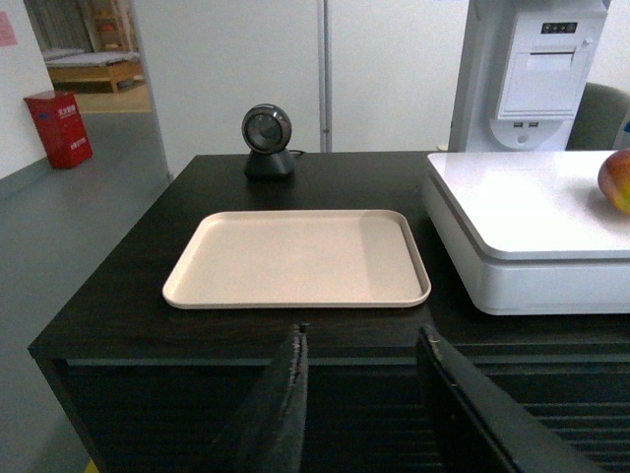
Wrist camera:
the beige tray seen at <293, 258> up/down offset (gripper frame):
Down: 0.207 m.
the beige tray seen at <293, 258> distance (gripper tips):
0.416 m.
